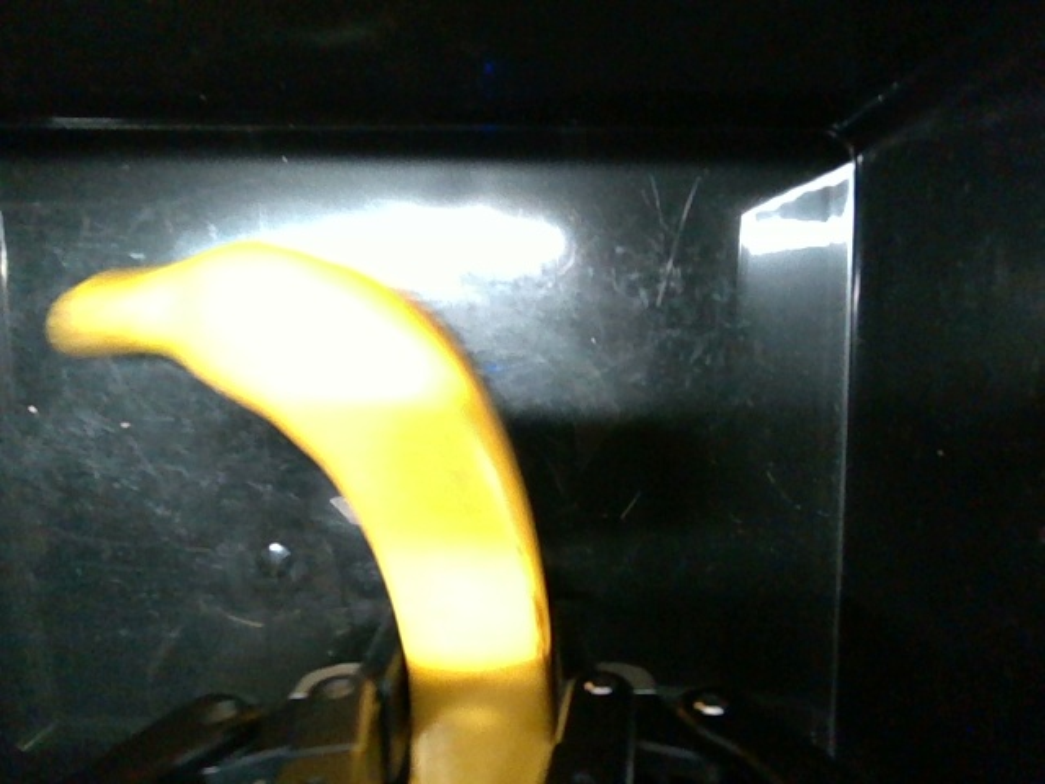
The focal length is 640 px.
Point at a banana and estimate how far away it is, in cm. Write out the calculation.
Location: (296, 335)
Edge pixels: (184, 260), (551, 705)
Apparent size = √((551 − 184)² + (705 − 260)²) = 577 px
True size ≈ 11.8 cm
Distance from the camera = focal length × true size ÷ apparent size = 640 × 11.8 ÷ 577 = 13.1 cm
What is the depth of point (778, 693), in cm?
17.2
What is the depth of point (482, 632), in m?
0.13
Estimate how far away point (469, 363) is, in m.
0.16
